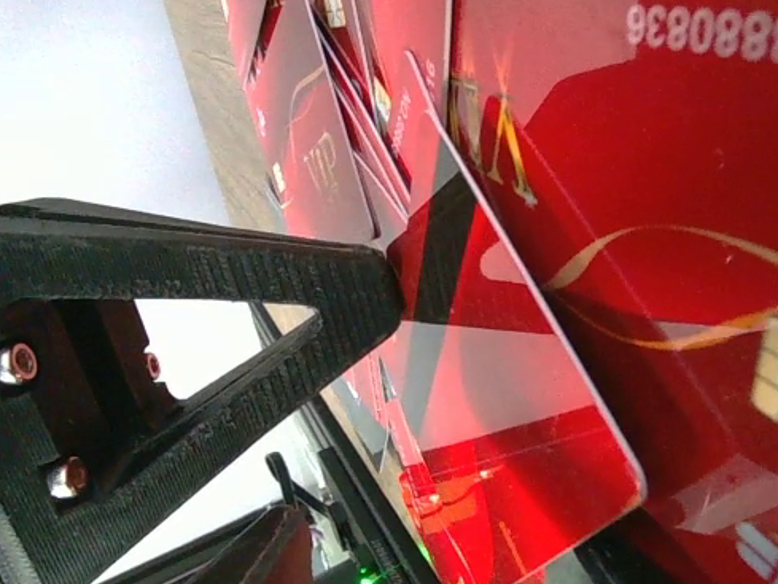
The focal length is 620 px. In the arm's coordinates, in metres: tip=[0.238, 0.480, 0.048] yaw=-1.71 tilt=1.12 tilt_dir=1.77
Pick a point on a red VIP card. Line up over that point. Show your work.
Red VIP card: at (290, 96)
Spot straight below the gripper: (515, 501)
Gap right in the image ≈ -0.118 m
Gap up in the image ≈ 0.022 m
Image right, in the arm's axes = (cos(yaw), sin(yaw)) = (cos(-1.71), sin(-1.71)) = (-0.139, -0.990)
Image up, in the arm's axes = (-sin(yaw), cos(yaw)) = (0.990, -0.139)
Move = gap right × image right + gap up × image up = -0.118 × (-0.139, -0.990) + 0.022 × (0.990, -0.139) = (0.038, 0.114) m
Goal = tip + move = (0.238, 0.480) + (0.038, 0.114) = (0.276, 0.594) m
Distance to move = √(0.038² + 0.114²) = 0.120 m
Lined up before the move (within 0.02 m)? 0.120 ≥ 0.02, so no
